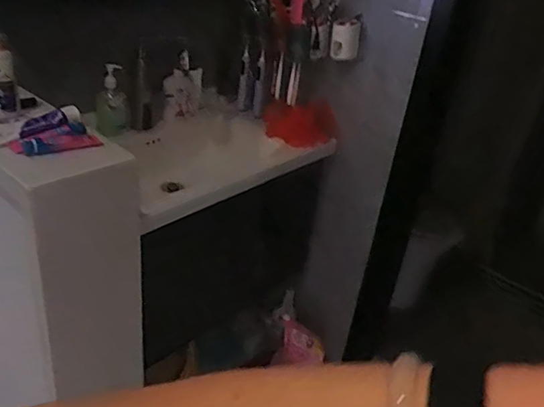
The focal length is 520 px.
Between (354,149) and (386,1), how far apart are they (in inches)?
18.36

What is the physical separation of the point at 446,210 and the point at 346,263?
0.422 metres

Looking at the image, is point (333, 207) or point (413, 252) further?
point (413, 252)

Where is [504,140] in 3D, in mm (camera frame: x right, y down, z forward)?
(841, -226, 1861)

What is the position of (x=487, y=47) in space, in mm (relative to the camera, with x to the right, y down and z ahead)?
(641, -464, 1534)

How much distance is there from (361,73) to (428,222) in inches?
26.30

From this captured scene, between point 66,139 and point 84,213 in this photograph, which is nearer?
point 66,139

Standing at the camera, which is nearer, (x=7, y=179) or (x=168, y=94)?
(x=7, y=179)

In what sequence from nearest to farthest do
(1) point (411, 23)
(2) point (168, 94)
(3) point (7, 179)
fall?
(3) point (7, 179) < (1) point (411, 23) < (2) point (168, 94)

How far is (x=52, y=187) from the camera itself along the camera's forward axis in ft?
2.881

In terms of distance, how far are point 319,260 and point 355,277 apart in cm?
16.9

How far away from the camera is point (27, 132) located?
33.37 inches

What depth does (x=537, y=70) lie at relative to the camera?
1.792m

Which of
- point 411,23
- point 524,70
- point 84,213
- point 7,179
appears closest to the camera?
point 7,179

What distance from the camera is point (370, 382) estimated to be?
0.254 m

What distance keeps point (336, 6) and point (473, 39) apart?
0.407 meters

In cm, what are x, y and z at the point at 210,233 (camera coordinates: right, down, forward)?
(-19.8, 9.5, 164.7)

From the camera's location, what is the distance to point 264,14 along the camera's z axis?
5.576 ft

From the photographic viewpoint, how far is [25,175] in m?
0.758

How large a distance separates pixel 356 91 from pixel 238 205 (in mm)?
501

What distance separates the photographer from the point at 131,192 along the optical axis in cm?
102.7

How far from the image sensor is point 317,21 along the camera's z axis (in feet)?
4.613

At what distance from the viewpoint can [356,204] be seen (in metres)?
1.818
